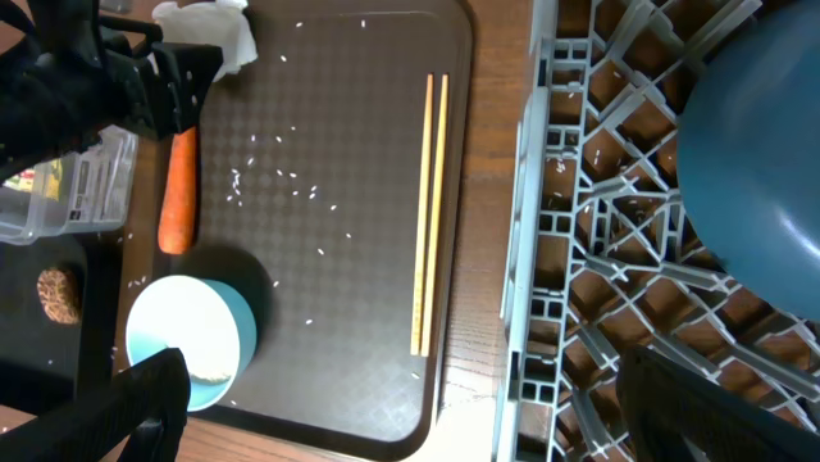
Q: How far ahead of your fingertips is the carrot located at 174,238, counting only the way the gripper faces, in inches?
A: 11.0 in
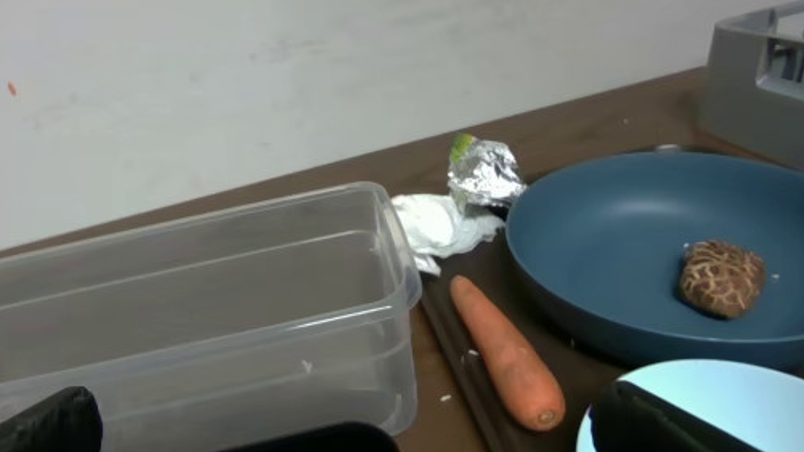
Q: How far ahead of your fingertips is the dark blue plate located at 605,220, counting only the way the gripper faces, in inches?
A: 11.1 in
